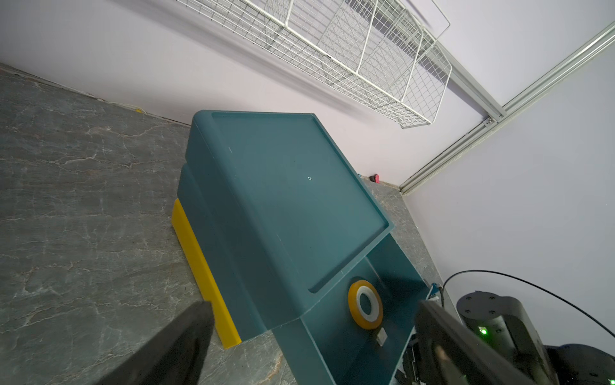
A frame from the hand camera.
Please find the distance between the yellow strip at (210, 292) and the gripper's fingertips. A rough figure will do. 0.25 m.
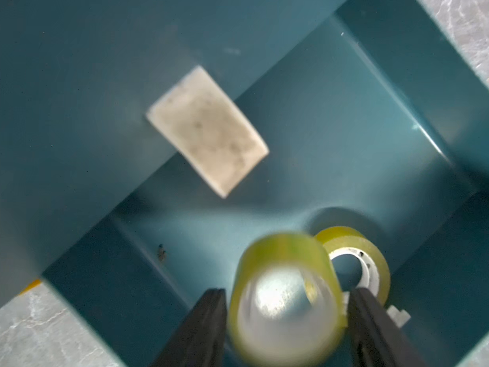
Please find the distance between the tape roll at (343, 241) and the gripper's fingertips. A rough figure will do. 0.07 m.
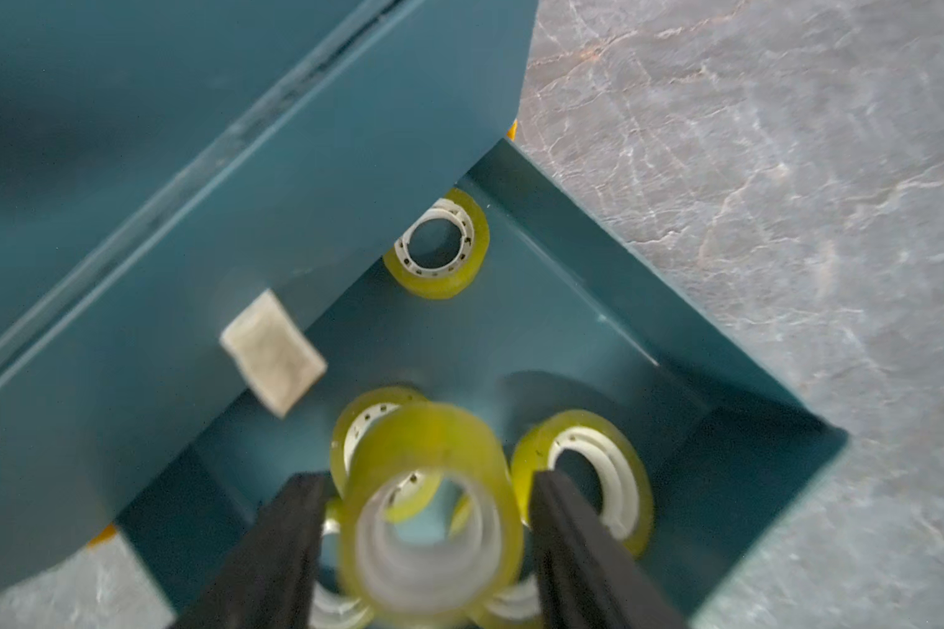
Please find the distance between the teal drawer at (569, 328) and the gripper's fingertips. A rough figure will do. 0.12 m.
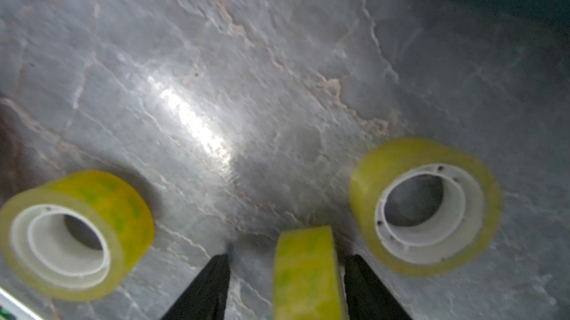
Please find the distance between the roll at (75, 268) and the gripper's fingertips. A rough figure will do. 0.09 m.
